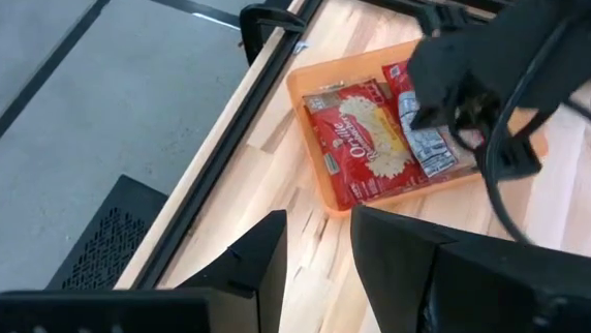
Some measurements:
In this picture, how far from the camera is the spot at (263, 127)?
about 17.7 in
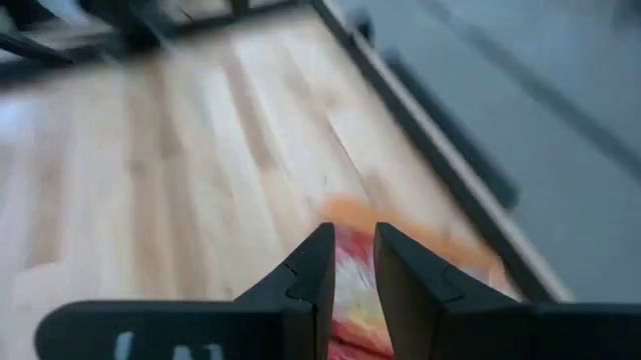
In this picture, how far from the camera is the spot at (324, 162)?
about 17.3 in
